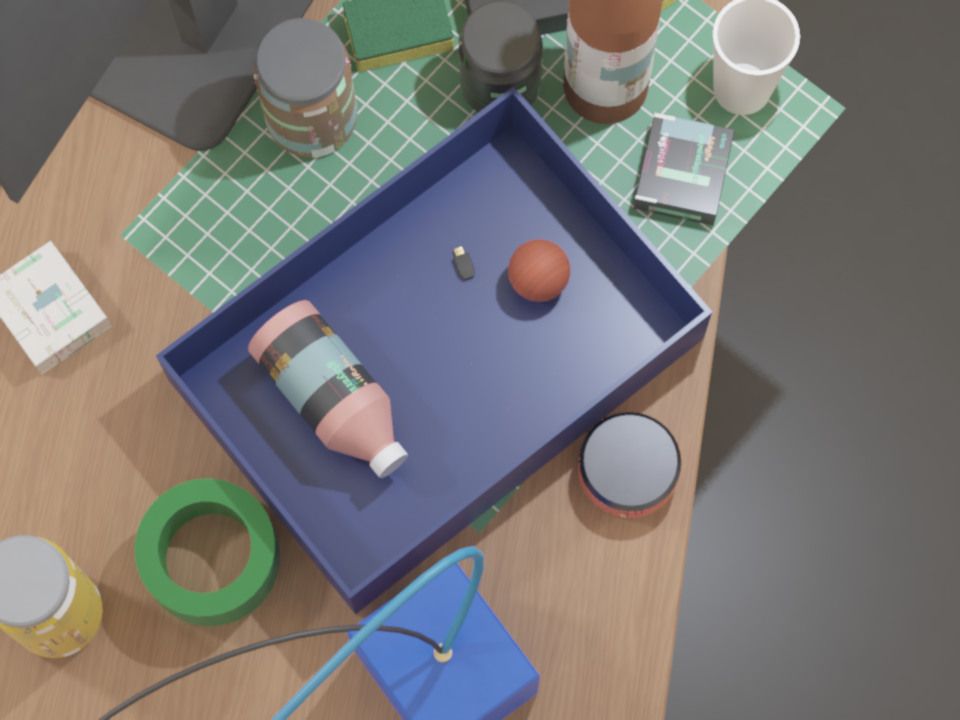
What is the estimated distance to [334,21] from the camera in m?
1.974

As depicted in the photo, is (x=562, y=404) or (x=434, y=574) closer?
(x=434, y=574)

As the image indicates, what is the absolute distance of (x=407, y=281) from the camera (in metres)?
1.900

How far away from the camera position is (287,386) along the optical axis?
182.2 cm

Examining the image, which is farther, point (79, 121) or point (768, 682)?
point (768, 682)

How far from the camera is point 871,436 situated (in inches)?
101.89

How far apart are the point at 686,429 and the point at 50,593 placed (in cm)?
54.9

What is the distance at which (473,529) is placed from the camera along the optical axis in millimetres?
1840

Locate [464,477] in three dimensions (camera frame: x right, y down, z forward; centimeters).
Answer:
(-1.3, 9.9, 185.0)

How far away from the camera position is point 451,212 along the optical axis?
75.49 inches

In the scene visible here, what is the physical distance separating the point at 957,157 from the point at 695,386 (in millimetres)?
946

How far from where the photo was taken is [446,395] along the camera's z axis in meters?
1.870

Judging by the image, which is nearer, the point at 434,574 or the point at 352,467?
the point at 434,574

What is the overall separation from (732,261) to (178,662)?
1072 mm

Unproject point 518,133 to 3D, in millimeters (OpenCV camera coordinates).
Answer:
(34, -200, 1938)

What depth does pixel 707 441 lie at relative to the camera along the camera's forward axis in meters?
2.588

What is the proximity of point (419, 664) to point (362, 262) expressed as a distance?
0.381 metres

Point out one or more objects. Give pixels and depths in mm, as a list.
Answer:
- sponge (396,30): 1938 mm
- jar (46,598): 1677 mm
